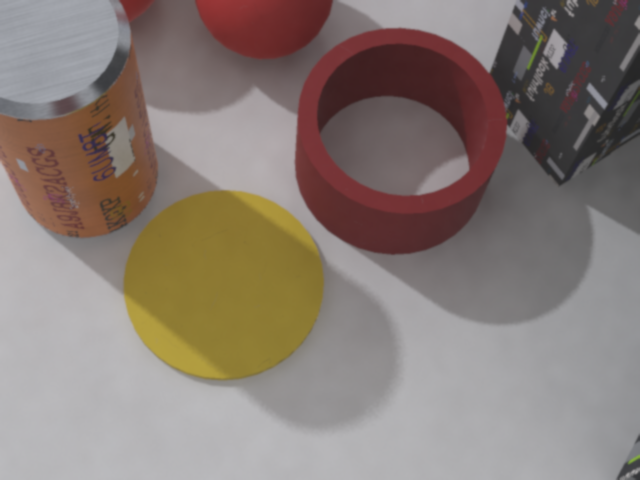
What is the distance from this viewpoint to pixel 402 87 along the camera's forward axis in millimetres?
526

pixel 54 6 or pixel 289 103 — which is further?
pixel 289 103

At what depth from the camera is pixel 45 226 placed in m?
0.492

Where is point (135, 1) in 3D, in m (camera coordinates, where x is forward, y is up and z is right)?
(0.505, 0.112, -0.086)

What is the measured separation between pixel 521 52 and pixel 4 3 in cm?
22.3

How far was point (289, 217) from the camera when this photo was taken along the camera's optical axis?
50.4 centimetres

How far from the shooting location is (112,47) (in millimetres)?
397

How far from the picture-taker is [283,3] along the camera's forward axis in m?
0.490

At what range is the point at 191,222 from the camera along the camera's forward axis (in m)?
0.500

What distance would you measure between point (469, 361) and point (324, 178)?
0.106 meters

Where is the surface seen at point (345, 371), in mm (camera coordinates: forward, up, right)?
(481, -59, 11)

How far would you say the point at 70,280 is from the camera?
49.1 centimetres

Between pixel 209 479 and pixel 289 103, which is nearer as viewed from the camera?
pixel 209 479

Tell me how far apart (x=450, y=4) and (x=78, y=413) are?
0.277 meters

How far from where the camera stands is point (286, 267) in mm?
494

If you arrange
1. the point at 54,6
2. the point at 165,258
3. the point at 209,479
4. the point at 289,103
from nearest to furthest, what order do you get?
the point at 54,6 < the point at 209,479 < the point at 165,258 < the point at 289,103

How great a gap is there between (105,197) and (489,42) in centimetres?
21.5
